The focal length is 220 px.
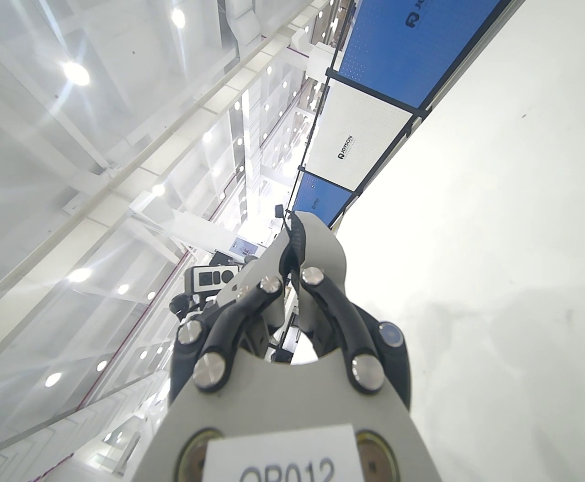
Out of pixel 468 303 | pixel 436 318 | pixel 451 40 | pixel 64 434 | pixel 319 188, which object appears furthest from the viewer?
pixel 64 434

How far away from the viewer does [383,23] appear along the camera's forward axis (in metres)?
1.621

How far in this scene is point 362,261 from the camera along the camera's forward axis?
0.396 m

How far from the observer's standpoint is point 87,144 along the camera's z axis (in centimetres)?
440.2

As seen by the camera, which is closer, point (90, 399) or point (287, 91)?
point (90, 399)

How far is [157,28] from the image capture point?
4690 millimetres

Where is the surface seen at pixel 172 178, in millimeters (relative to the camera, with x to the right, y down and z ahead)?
(-3513, -1505, 5840)

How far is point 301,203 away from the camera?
3.746m

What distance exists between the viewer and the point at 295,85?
774.5cm

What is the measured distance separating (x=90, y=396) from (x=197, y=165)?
7.254 meters

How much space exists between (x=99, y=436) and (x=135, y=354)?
1.921 metres

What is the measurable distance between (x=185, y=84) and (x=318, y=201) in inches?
219.23

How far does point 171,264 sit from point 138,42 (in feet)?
20.192

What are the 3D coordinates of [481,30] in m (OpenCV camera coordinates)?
(1.357, -1.467, 1.487)

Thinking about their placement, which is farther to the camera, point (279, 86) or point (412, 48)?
point (279, 86)

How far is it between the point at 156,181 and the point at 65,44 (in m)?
2.654

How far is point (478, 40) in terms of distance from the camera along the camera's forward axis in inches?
60.33

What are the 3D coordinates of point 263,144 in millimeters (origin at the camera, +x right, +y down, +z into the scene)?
(-1186, -3211, 7655)

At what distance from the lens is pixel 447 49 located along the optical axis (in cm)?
162.7

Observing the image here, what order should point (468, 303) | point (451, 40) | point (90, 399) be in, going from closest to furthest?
point (468, 303)
point (451, 40)
point (90, 399)

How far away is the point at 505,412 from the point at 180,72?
774.1 cm

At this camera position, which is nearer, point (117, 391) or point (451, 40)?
point (451, 40)

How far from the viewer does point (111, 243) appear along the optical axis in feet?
16.749
